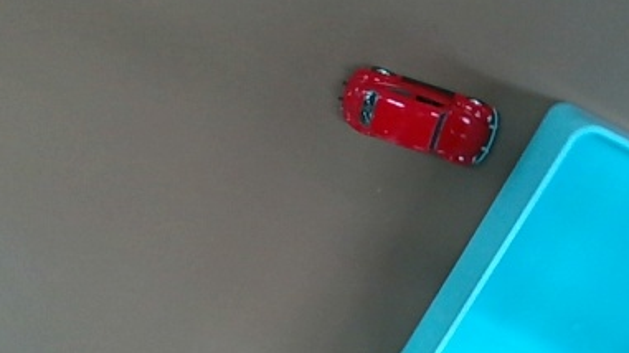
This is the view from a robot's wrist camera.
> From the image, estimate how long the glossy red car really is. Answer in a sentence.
The maximum extent of the glossy red car is roughly 9.6 cm.
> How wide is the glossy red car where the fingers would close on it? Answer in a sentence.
The real-world width of the glossy red car is close to 4.0 cm.
